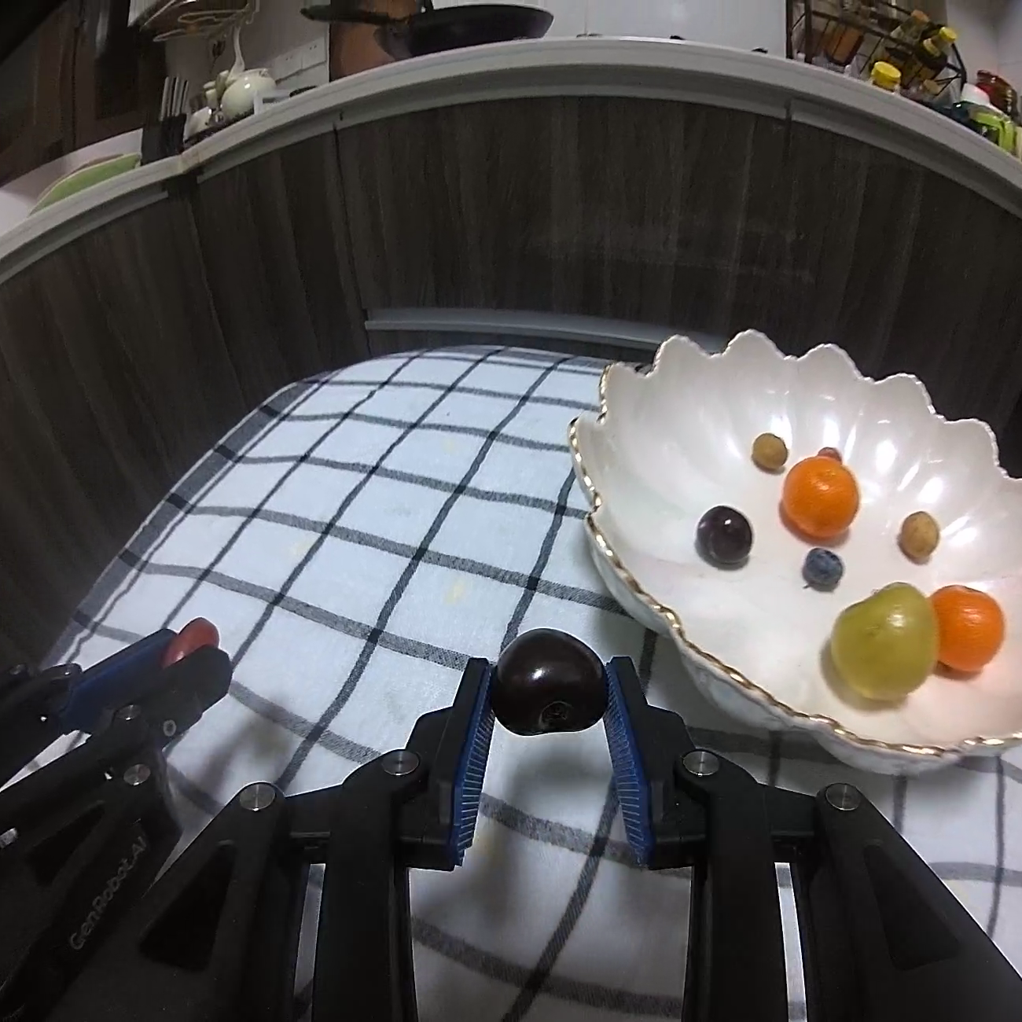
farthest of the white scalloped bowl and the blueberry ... the white scalloped bowl
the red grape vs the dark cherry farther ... the red grape
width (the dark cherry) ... 28mm
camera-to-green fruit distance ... 147mm
